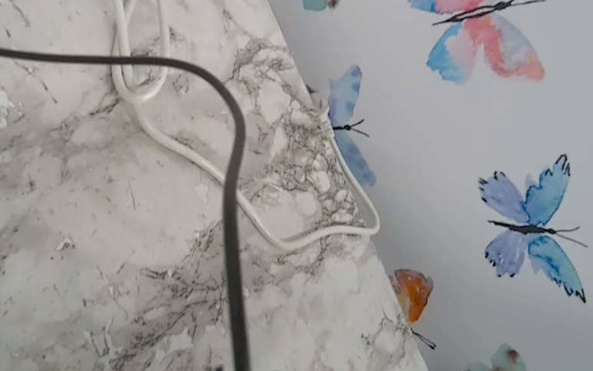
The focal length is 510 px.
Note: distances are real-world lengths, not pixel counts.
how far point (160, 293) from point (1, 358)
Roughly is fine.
11 centimeters

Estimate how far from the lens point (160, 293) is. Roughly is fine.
36 centimeters

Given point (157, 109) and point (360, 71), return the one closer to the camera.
point (157, 109)

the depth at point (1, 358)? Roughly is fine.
27 centimeters

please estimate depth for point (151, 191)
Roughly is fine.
38 centimeters

